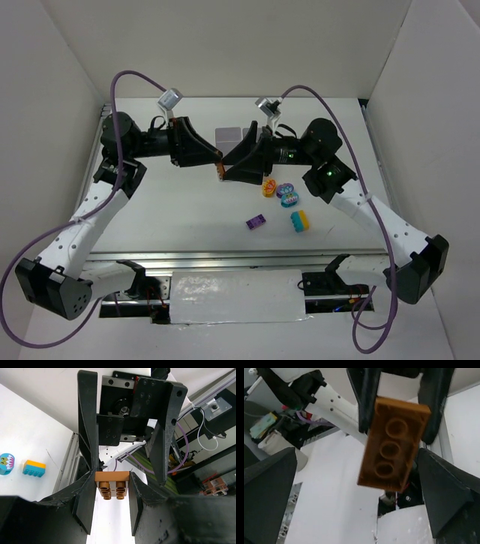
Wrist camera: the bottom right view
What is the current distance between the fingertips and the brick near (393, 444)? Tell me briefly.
The gap is 2.4 cm.
